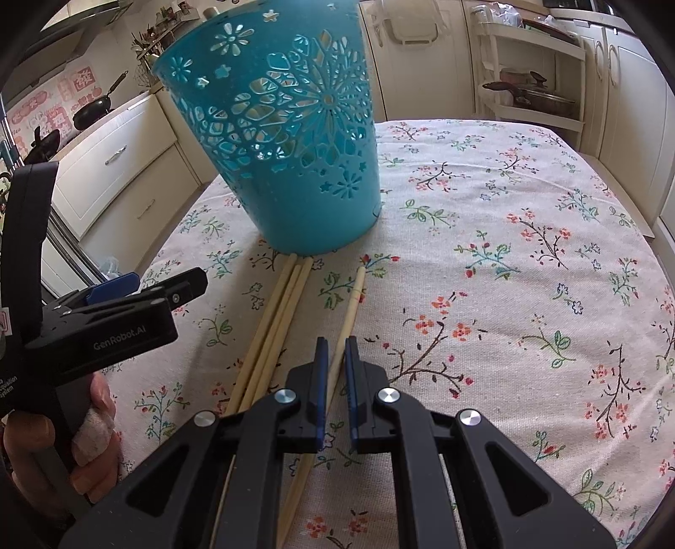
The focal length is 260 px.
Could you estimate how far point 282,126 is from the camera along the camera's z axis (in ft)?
0.346

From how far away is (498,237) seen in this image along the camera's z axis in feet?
0.496

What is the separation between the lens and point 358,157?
5.49 inches

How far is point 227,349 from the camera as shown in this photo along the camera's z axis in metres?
0.149

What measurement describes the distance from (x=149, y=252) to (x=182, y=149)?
0.615m

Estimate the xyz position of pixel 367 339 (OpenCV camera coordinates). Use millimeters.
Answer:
(15, 30, 133)

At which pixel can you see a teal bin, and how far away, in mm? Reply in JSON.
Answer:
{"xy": [291, 139], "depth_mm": 112}

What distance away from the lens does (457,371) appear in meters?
0.109

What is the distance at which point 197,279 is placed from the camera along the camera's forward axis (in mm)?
154

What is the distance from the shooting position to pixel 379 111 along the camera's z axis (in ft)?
2.878

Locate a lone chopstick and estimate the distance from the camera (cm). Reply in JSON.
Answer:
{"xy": [349, 308], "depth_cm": 14.8}

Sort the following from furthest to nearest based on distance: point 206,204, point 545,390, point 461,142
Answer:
point 206,204 > point 461,142 > point 545,390

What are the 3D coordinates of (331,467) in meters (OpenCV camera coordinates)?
(-0.003, 0.083, 0.095)

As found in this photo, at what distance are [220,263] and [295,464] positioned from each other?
167 mm

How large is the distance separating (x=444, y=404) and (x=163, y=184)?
4.931 feet

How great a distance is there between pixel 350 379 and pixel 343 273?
0.276 feet

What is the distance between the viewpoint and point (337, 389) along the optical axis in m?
0.119

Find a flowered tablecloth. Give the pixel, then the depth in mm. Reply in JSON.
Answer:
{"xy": [506, 274], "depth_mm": 132}

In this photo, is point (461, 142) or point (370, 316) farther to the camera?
point (461, 142)

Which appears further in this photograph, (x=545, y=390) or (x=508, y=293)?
(x=508, y=293)
